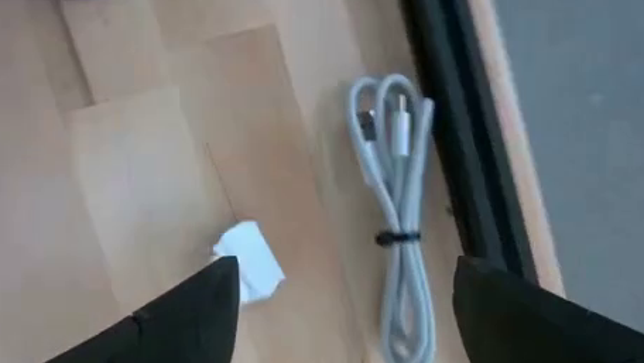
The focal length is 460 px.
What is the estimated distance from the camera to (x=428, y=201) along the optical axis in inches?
7.61

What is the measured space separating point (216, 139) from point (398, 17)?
0.296 ft

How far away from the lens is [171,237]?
0.173 meters

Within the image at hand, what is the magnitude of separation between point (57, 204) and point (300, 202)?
9.0 centimetres

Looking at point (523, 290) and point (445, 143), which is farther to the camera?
point (445, 143)

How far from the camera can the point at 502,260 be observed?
18.2 cm

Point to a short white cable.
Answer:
(393, 219)

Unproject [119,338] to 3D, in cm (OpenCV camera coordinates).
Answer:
(-2.9, 2.3, 6.5)

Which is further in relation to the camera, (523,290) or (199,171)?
(199,171)

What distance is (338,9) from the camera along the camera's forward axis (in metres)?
0.189

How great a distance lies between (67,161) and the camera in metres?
0.167

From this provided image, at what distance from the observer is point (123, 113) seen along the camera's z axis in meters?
0.171

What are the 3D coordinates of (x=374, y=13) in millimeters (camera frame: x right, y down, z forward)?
(22, -69, 192)

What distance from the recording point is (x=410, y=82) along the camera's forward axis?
0.190 meters

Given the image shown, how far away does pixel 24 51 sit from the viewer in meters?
0.165

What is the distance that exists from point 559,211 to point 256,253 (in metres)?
1.005

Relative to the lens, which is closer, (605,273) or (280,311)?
(280,311)

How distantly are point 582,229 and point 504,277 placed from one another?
1084 mm
